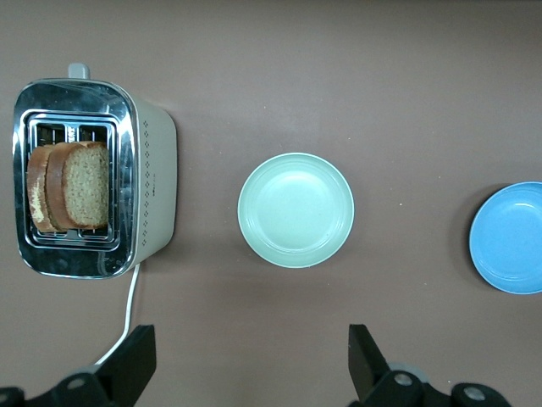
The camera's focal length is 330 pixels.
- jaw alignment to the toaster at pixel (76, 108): 22.7 cm to the left, then 16.1 cm up
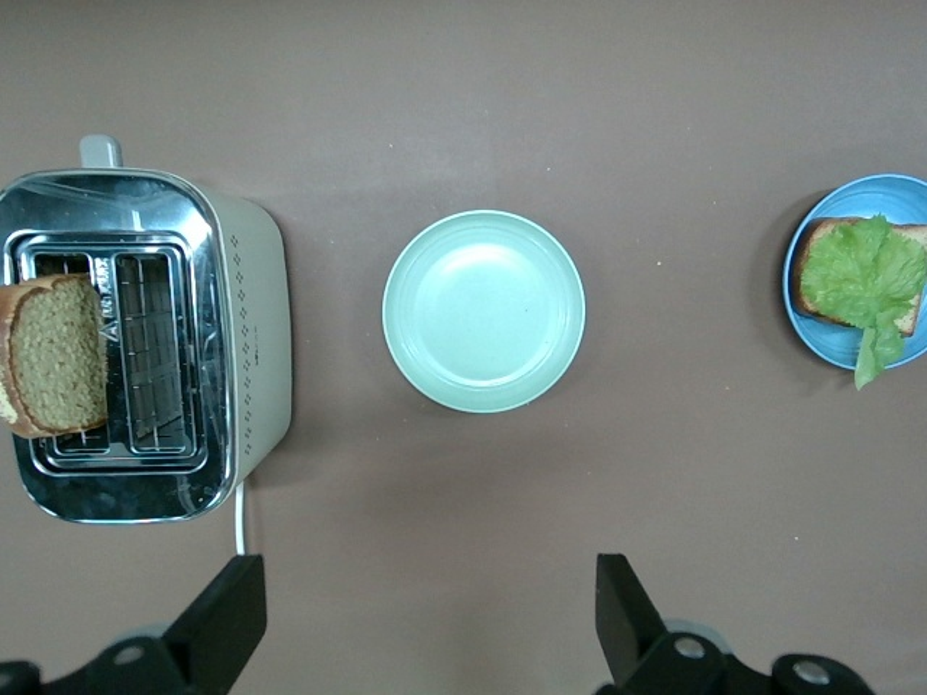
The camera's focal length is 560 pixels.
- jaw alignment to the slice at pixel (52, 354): 25.9 cm to the left, then 4.5 cm up
